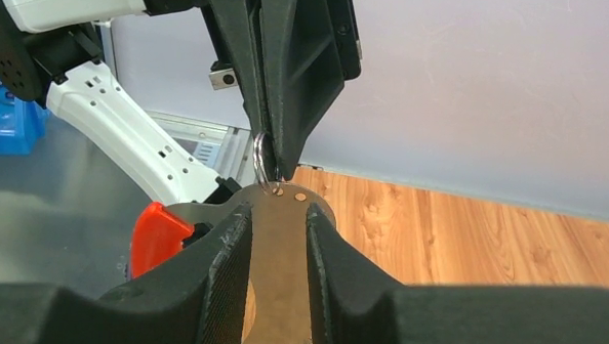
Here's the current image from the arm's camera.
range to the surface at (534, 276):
65.4 cm
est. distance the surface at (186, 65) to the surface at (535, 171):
63.4 cm
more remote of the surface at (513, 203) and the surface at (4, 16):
The surface at (513, 203)
